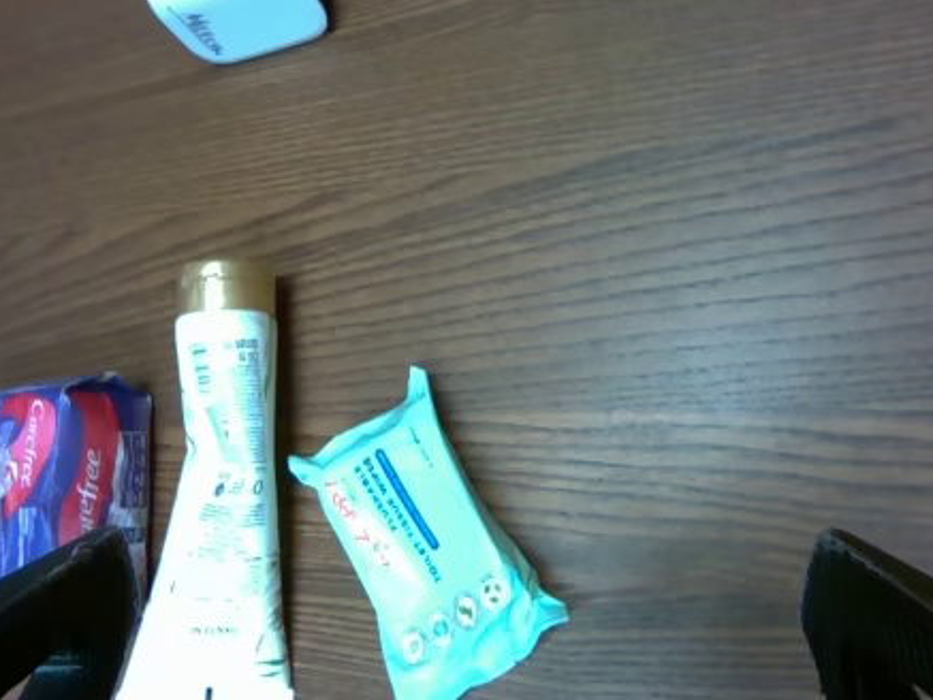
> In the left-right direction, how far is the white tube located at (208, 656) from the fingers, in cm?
11.7 to the left
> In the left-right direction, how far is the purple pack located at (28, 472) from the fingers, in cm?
20.8 to the left
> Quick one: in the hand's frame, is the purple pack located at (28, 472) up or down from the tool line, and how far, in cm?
13.2 down
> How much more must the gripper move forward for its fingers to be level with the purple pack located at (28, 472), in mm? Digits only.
191
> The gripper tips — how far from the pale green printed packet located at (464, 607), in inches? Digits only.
8.0
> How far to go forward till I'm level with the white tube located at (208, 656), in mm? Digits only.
144
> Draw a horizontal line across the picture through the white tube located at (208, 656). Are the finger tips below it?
no
